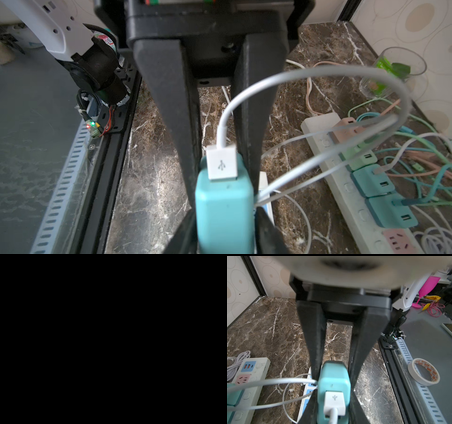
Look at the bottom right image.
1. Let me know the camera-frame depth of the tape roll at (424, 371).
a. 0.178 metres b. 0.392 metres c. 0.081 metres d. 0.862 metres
b. 0.392 metres
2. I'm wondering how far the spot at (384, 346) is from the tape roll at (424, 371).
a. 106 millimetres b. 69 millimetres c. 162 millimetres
c. 162 millimetres
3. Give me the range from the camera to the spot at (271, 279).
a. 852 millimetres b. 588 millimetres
b. 588 millimetres
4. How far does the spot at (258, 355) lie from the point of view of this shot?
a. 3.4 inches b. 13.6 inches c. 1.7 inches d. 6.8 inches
b. 13.6 inches
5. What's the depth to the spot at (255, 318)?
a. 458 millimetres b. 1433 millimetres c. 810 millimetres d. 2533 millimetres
a. 458 millimetres
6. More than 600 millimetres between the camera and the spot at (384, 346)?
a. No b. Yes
a. No
